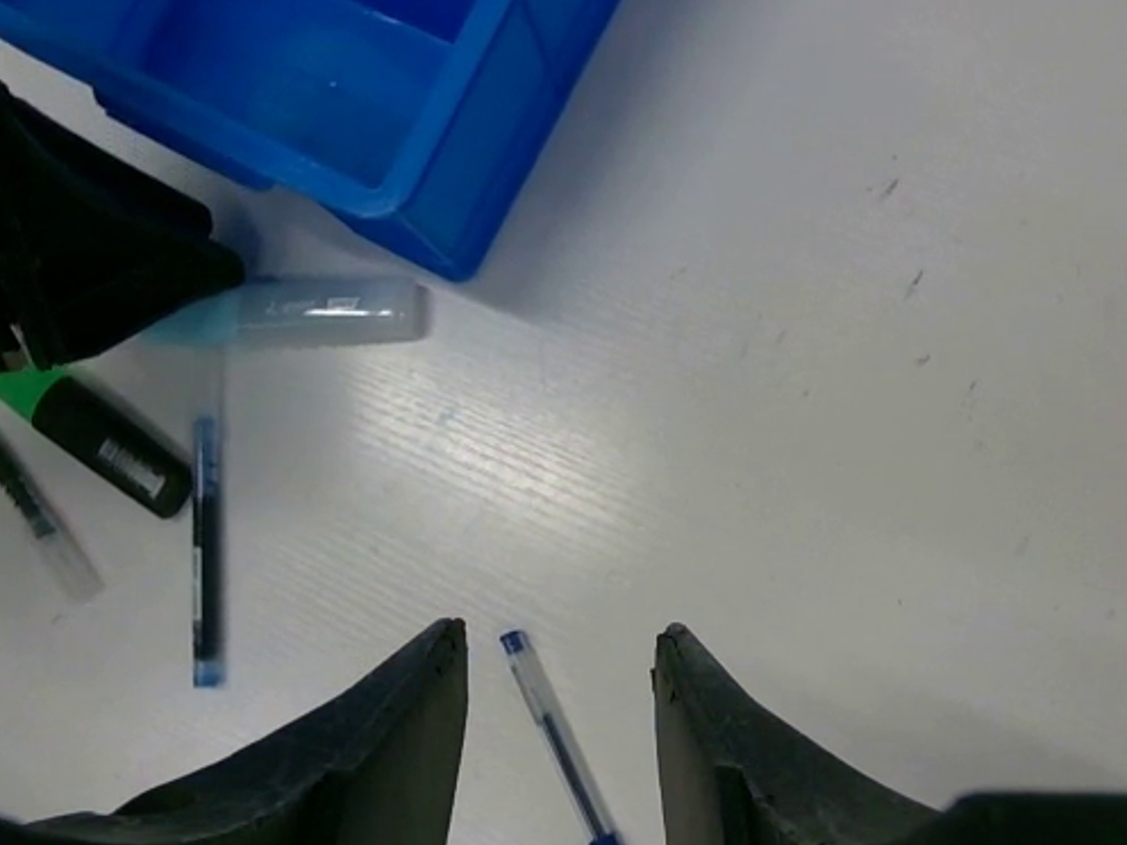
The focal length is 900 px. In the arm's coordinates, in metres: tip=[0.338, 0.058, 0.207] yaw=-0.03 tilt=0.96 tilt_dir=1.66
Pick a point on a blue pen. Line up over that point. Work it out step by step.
Blue pen: pixel (591, 814)
Going straight down, the gripper lands at: (672, 617)
Error right in the picture ≈ -0.031 m
Error up in the picture ≈ -0.075 m
Picture right, in the arm's axes = (cos(yaw), sin(yaw)) = (cos(-0.03), sin(-0.03)) = (1.000, -0.030)
Picture up, in the arm's axes = (-sin(yaw), cos(yaw)) = (0.030, 1.000)
Move = error right × picture right + error up × picture up = -0.031 × (1.000, -0.030) + (-0.075) × (0.030, 1.000) = (-0.033, -0.074) m
Target = tip + move = (0.338, 0.058) + (-0.033, -0.074) = (0.305, -0.016) m
Distance to move = √((-0.033)² + (-0.074)²) = 0.081 m
Lined up to begin with (within 0.02 m)? 0.081 ≥ 0.02, so no
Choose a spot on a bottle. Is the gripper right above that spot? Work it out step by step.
Bottle: pixel (312, 314)
Going straight down, the gripper lands at: (672, 617)
Error right in the picture ≈ -0.147 m
Error up in the picture ≈ 0.124 m
Picture right, in the arm's axes = (cos(yaw), sin(yaw)) = (cos(-0.03), sin(-0.03)) = (1.000, -0.030)
Picture up, in the arm's axes = (-sin(yaw), cos(yaw)) = (0.030, 1.000)
Move = error right × picture right + error up × picture up = -0.147 × (1.000, -0.030) + 0.124 × (0.030, 1.000) = (-0.143, 0.128) m
Target = tip + move = (0.338, 0.058) + (-0.143, 0.128) = (0.195, 0.186) m
Distance to move = √((-0.143)² + 0.128²) = 0.192 m
Lined up (within 0.02 m)? 0.192 ≥ 0.02, so no
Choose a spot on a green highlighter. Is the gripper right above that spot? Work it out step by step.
Green highlighter: pixel (85, 432)
Going straight down, the gripper lands at: (672, 617)
Error right in the picture ≈ -0.242 m
Error up in the picture ≈ 0.076 m
Picture right, in the arm's axes = (cos(yaw), sin(yaw)) = (cos(-0.03), sin(-0.03)) = (1.000, -0.030)
Picture up, in the arm's axes = (-sin(yaw), cos(yaw)) = (0.030, 1.000)
Move = error right × picture right + error up × picture up = -0.242 × (1.000, -0.030) + 0.076 × (0.030, 1.000) = (-0.240, 0.083) m
Target = tip + move = (0.338, 0.058) + (-0.240, 0.083) = (0.098, 0.141) m
Distance to move = √((-0.240)² + 0.083²) = 0.254 m
Lined up (within 0.02 m)? 0.254 ≥ 0.02, so no
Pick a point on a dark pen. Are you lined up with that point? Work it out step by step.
Dark pen: pixel (205, 546)
Going straight down, the gripper lands at: (672, 617)
Error right in the picture ≈ -0.195 m
Error up in the picture ≈ 0.028 m
Picture right, in the arm's axes = (cos(yaw), sin(yaw)) = (cos(-0.03), sin(-0.03)) = (1.000, -0.030)
Picture up, in the arm's axes = (-sin(yaw), cos(yaw)) = (0.030, 1.000)
Move = error right × picture right + error up × picture up = -0.195 × (1.000, -0.030) + 0.028 × (0.030, 1.000) = (-0.194, 0.034) m
Target = tip + move = (0.338, 0.058) + (-0.194, 0.034) = (0.144, 0.092) m
Distance to move = √((-0.194)² + 0.034²) = 0.197 m
Lined up (within 0.02 m)? 0.197 ≥ 0.02, so no
